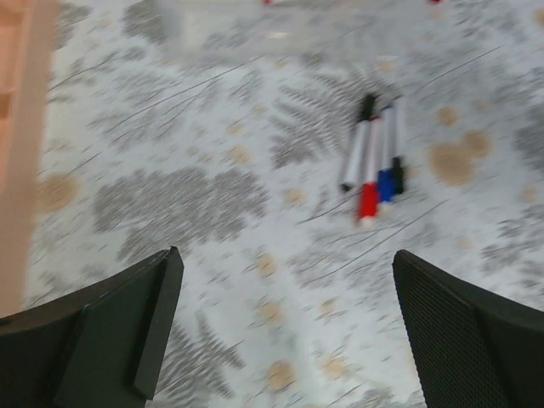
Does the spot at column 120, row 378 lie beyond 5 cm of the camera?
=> Yes
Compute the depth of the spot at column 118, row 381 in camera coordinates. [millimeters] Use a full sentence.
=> The estimated depth of the spot at column 118, row 381 from the camera is 97 mm.
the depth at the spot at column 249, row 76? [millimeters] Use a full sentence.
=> The camera sees the spot at column 249, row 76 at a depth of 347 mm.
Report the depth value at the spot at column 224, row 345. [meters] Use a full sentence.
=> The depth of the spot at column 224, row 345 is 0.249 m.
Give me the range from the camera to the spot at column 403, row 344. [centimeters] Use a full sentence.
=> The camera is separated from the spot at column 403, row 344 by 26.0 cm.
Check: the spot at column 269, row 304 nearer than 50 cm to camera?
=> Yes
